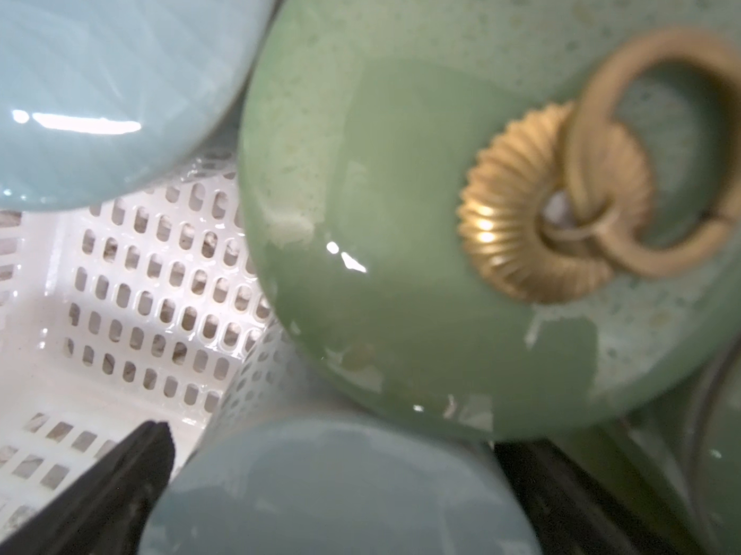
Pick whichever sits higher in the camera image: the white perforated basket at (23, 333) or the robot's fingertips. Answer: the white perforated basket at (23, 333)
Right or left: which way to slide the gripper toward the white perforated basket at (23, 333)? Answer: left
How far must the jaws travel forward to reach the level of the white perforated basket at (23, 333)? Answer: 0.049m
